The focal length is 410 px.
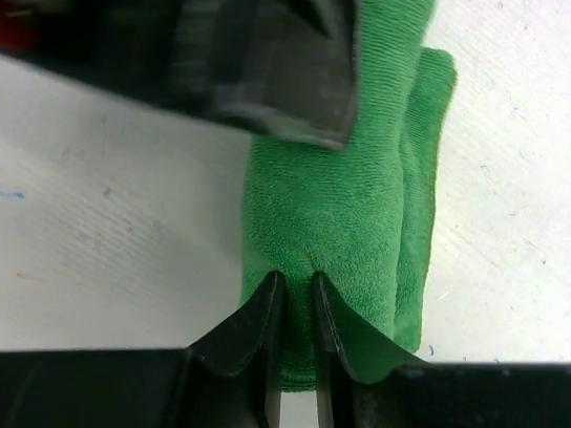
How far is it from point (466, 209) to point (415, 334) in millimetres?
70

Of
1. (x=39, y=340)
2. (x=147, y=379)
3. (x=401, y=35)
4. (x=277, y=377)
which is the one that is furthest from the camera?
(x=39, y=340)

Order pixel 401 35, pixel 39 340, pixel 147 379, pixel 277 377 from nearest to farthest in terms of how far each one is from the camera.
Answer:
pixel 147 379 → pixel 277 377 → pixel 401 35 → pixel 39 340

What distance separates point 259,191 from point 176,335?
93 millimetres

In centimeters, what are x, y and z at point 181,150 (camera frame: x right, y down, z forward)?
(-4.7, -2.9, 19.2)

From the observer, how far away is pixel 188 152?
0.631 ft

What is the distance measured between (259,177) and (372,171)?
39 mm

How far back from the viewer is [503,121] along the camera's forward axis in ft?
0.68

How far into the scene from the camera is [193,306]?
195 mm

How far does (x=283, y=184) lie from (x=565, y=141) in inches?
6.51

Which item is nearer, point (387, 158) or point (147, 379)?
point (147, 379)

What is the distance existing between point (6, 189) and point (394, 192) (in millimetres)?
166

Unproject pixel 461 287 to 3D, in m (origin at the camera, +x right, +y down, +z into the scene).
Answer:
(0.091, 0.038, 0.208)

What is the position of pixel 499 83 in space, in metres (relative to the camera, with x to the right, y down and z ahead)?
(0.108, -0.066, 0.205)

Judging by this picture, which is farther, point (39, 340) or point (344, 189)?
point (39, 340)

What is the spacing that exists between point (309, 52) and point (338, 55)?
13 mm

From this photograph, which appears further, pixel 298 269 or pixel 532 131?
pixel 532 131

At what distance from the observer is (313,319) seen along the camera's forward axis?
13.0cm

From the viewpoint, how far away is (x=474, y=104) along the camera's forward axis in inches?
8.04

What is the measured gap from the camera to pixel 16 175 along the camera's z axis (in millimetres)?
185

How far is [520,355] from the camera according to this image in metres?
0.21

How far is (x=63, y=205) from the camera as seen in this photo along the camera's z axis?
0.616 ft

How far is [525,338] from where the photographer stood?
0.21 meters
